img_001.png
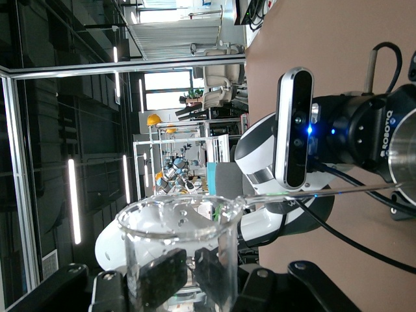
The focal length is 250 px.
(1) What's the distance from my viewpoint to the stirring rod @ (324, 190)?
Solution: approximately 23.6 cm
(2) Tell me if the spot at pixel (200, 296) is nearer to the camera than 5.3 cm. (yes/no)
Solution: no
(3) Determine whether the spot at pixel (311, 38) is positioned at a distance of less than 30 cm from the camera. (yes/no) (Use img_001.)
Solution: no
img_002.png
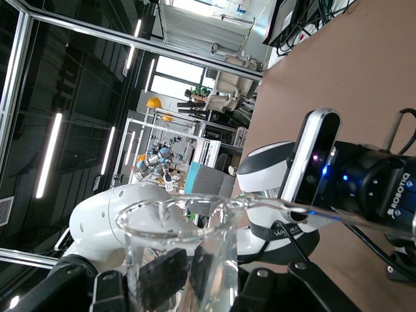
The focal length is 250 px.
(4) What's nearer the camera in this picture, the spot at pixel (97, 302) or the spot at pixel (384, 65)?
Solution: the spot at pixel (97, 302)
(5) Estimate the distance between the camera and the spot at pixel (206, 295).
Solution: approximately 9.4 cm
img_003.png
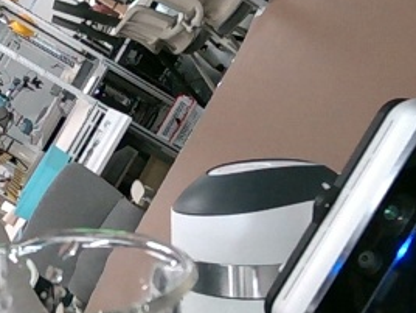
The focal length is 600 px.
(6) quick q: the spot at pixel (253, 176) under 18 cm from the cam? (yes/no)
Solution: no
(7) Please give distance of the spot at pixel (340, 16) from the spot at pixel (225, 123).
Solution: approximately 30.9 cm
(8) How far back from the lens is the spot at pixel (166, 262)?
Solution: approximately 11.8 cm
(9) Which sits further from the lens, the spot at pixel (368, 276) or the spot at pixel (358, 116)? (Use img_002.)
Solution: the spot at pixel (358, 116)
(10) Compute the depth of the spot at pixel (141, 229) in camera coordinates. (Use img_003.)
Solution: approximately 128.6 cm
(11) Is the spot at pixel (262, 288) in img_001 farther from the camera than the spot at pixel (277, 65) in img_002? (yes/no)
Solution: no
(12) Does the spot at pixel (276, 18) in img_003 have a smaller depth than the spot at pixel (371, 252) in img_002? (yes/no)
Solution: no
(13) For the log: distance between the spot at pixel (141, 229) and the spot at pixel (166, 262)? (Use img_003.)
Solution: approximately 118.3 cm
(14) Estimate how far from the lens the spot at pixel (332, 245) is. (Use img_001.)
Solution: approximately 58.1 cm
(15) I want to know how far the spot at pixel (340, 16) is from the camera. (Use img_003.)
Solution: approximately 93.7 cm
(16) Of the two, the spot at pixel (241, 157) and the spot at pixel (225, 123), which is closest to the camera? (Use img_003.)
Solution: the spot at pixel (241, 157)
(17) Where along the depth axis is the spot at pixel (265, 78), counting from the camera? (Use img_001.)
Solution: approximately 96.1 cm
